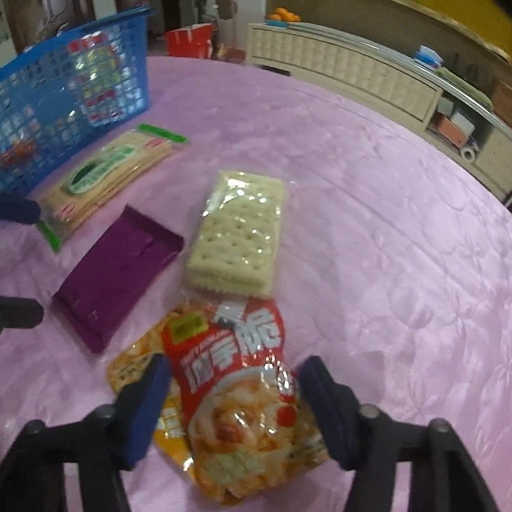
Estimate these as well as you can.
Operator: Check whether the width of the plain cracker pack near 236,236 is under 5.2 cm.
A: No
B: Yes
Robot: B
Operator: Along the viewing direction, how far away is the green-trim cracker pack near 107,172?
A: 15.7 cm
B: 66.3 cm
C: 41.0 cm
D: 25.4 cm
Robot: A
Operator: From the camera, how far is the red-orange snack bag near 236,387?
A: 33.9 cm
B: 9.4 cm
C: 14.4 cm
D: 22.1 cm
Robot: B
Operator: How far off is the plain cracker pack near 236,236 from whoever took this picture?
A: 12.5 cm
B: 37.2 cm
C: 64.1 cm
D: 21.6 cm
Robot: A
